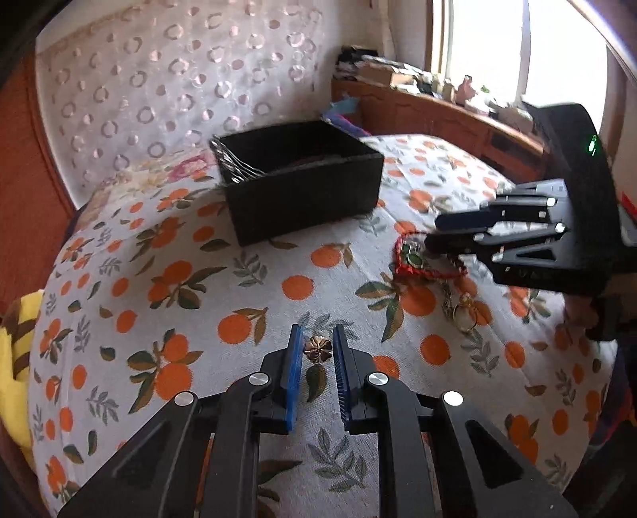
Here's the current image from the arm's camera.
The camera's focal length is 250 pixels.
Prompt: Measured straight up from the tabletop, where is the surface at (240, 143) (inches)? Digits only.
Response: 1.9

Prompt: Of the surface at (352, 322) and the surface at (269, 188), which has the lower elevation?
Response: surface at (352, 322)

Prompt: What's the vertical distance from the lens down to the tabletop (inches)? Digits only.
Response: 5.1

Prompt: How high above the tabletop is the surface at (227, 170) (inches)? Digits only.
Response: 2.2

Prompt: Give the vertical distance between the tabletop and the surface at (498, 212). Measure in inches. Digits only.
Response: 1.7

